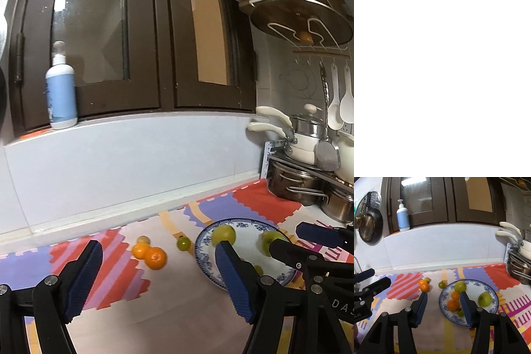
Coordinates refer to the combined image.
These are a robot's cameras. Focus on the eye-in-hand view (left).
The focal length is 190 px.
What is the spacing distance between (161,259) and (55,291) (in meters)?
0.26

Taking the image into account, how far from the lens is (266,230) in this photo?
15.35 inches

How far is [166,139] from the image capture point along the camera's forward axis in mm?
421

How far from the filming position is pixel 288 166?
1.689 ft

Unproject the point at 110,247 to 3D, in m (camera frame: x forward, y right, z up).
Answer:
(0.354, -0.138, -0.146)

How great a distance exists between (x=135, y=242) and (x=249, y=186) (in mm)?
407

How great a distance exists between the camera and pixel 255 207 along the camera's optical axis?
0.51 meters

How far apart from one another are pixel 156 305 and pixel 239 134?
0.49 m

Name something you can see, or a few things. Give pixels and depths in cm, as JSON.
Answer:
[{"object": "blue-patterned white plate", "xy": [205, 262], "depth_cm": 31.1}, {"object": "small green fruit", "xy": [183, 244], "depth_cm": 34.8}]

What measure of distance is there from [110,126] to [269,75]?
57.1cm

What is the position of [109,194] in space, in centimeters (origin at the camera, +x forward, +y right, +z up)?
(39.1, -14.8, -3.6)

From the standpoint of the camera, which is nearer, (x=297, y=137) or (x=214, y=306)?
(x=214, y=306)

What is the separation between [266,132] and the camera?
23.96 inches

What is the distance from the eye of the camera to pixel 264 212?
481mm

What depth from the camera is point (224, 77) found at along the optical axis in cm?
54.2

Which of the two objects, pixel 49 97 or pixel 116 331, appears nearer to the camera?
pixel 116 331

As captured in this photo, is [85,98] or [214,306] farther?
[85,98]

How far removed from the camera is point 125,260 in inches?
12.81
